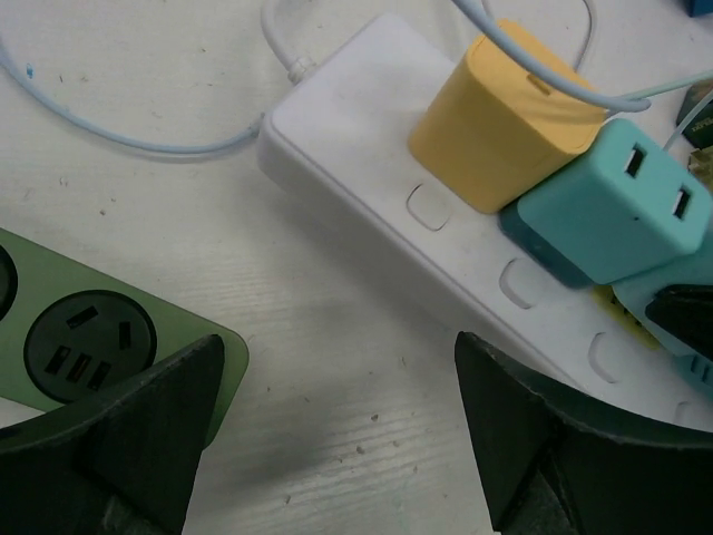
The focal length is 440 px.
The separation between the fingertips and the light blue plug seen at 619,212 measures four inches.
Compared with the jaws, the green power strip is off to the left.
